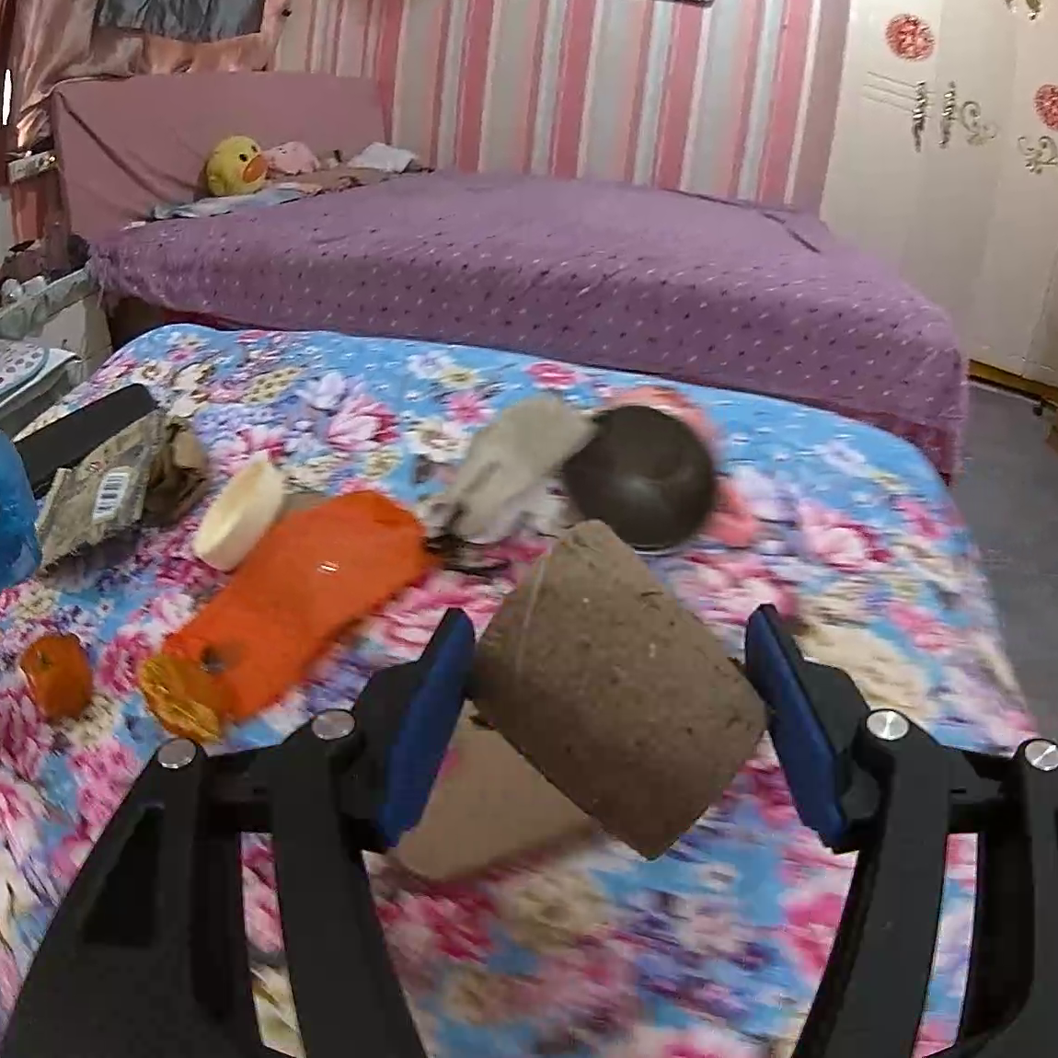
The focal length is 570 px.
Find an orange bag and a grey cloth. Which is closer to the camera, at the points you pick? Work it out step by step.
Orange bag: at (312, 590), depth ≈ 21.0 cm
Grey cloth: at (514, 461), depth ≈ 26.7 cm
Depths: 21.0 < 26.7
Closer to the camera: orange bag
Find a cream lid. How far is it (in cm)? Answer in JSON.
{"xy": [243, 511], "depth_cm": 22.2}
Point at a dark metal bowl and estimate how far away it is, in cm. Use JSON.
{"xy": [643, 479], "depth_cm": 30.3}
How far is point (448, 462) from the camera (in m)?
0.32
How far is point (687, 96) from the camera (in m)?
2.31
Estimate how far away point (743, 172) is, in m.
2.48
